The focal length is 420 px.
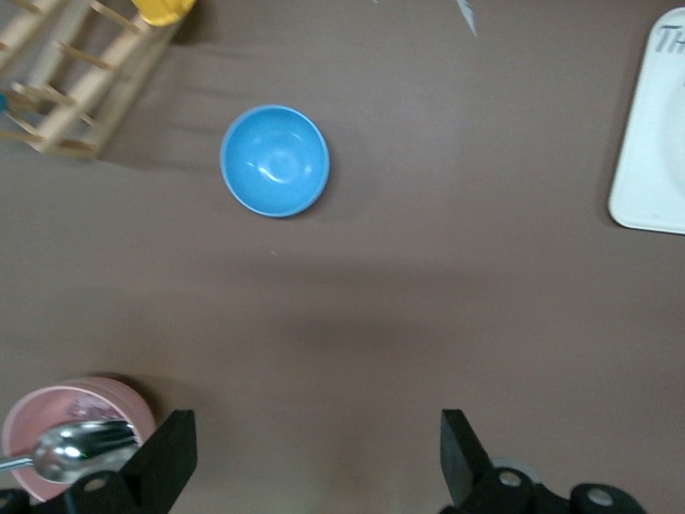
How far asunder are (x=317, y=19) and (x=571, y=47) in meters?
0.32

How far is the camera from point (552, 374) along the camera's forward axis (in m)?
0.59

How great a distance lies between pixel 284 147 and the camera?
54.2 centimetres

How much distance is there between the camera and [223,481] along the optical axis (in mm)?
664

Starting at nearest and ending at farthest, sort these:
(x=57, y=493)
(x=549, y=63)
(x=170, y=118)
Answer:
(x=549, y=63), (x=170, y=118), (x=57, y=493)

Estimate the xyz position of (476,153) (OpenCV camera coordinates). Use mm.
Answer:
(171, -141, 542)

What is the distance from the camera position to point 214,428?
2.120 feet

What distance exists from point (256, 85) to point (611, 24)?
448mm

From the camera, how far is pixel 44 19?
0.49 metres

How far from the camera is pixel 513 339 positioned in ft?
1.93

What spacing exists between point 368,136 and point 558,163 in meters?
0.25

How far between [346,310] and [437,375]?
165mm

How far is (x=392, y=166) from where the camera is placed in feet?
1.81

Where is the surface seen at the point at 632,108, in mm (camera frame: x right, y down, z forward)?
(360, -193, 518)

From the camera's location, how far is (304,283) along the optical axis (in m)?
0.59

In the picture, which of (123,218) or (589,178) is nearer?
(589,178)

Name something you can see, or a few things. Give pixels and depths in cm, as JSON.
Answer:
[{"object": "pink bowl", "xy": [63, 413], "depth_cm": 62.1}]

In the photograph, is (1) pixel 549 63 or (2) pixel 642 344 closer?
(1) pixel 549 63
